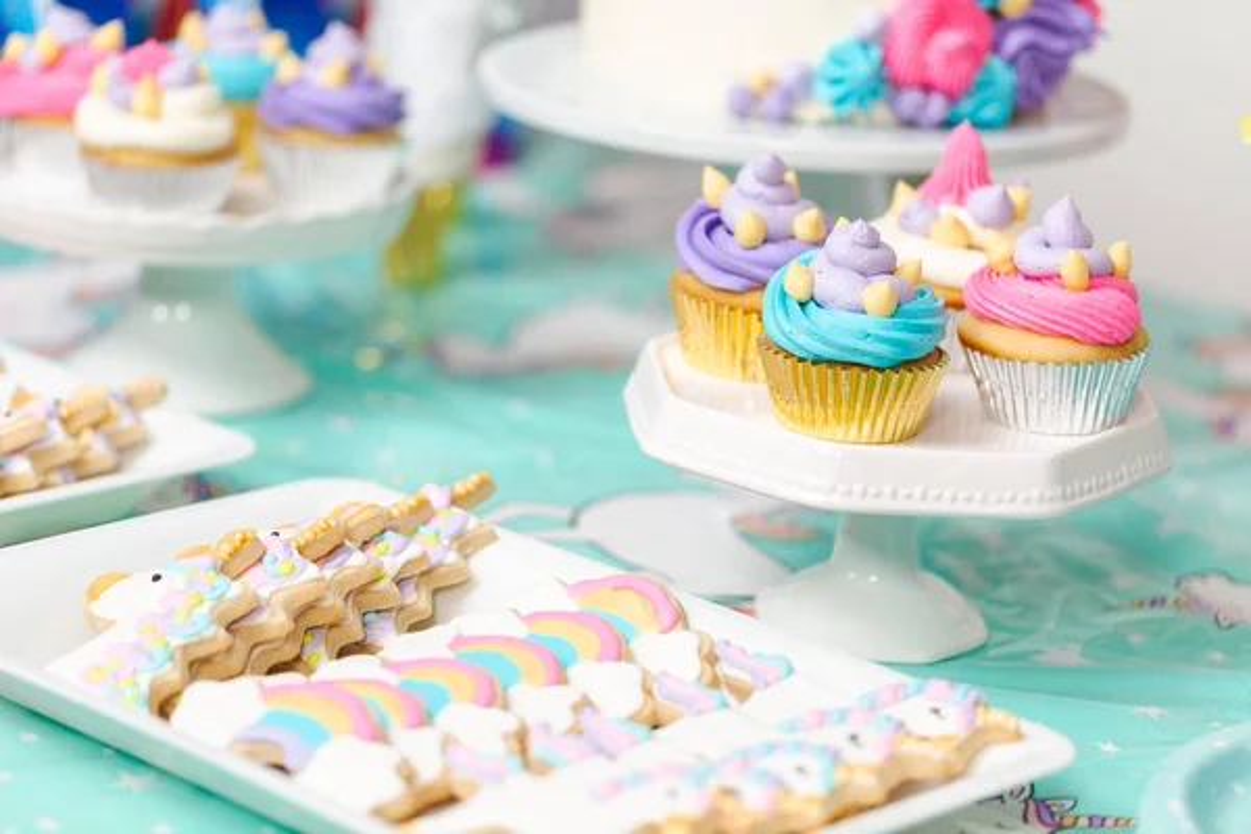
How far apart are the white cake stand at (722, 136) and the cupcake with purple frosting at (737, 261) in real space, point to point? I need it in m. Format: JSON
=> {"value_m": 0.18}
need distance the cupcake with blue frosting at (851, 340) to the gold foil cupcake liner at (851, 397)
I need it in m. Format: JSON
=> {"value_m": 0.02}
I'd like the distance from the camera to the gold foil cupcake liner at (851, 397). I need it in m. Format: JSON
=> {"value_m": 1.12}
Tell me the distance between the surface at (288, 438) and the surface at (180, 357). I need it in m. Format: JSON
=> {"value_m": 0.08}
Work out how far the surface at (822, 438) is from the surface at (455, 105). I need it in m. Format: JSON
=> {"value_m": 0.69}
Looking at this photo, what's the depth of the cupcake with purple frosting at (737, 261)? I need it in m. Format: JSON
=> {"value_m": 1.20}
